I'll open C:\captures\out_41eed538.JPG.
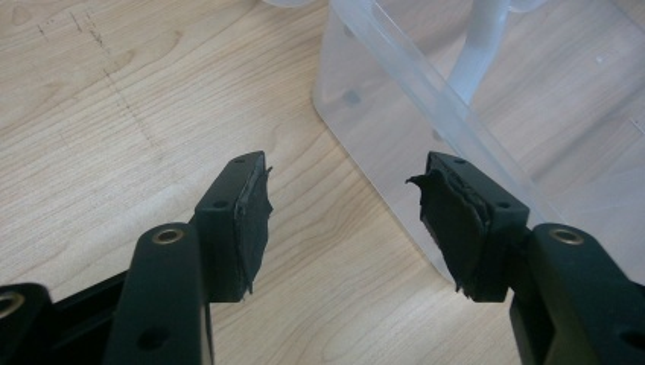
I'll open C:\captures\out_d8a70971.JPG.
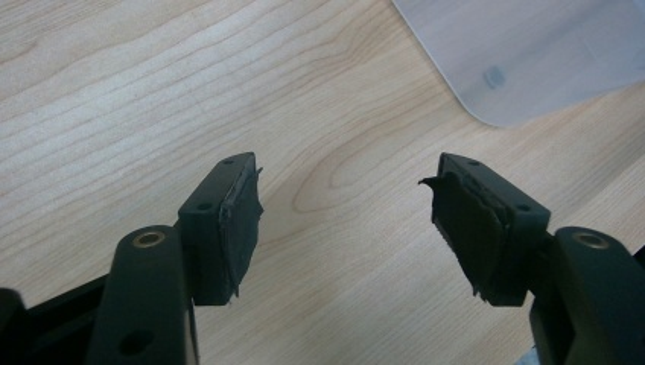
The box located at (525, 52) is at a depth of 19cm.
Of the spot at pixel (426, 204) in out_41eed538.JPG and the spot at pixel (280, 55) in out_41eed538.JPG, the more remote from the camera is the spot at pixel (280, 55) in out_41eed538.JPG.
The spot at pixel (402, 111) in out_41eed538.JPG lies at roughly 15cm from the camera.
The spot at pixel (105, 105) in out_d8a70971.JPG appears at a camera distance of 15cm.
